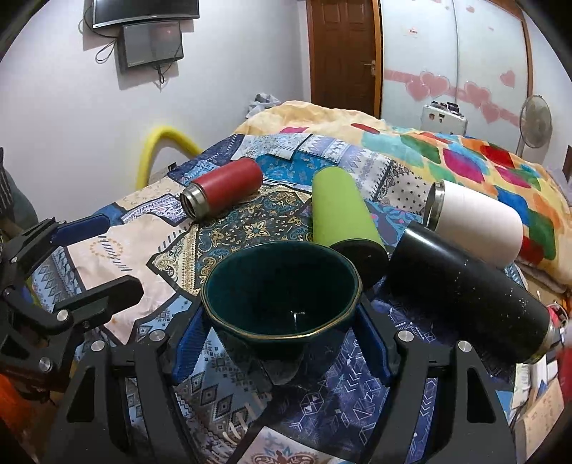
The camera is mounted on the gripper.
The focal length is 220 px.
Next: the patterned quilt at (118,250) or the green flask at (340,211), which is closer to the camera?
the green flask
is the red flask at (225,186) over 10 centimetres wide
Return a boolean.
false
